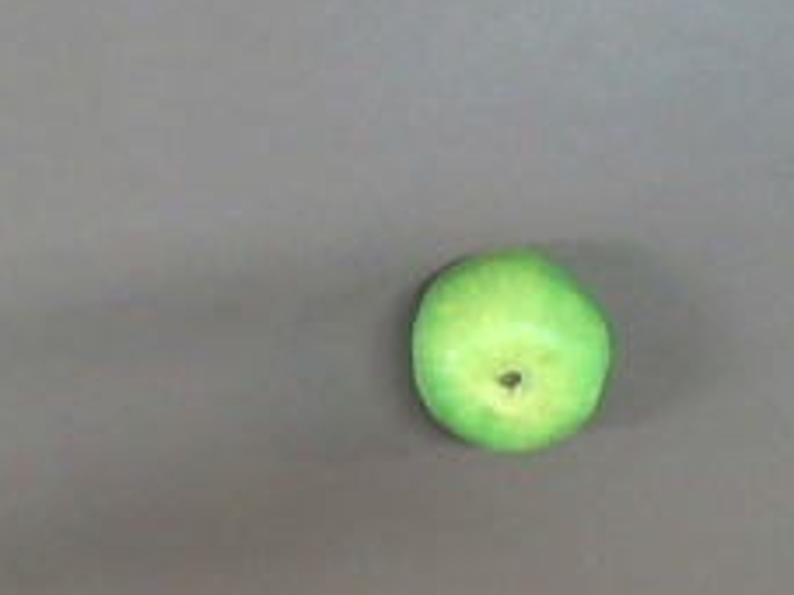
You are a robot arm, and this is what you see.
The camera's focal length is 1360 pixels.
Tell me if the apple located at column 512, row 341 would slide into a 30 mm opening without touching the sides. (Y/N)
Answer:
N
